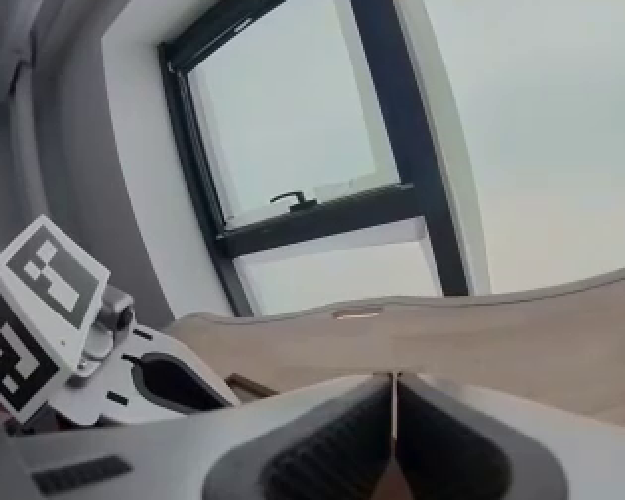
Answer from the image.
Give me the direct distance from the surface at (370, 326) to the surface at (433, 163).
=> Roughly 0.462 metres
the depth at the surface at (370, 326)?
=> Roughly 0.513 metres
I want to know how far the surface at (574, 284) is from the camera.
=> Roughly 0.349 metres
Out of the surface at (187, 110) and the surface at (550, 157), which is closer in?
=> The surface at (550, 157)
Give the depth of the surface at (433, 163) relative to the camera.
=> Roughly 0.711 metres
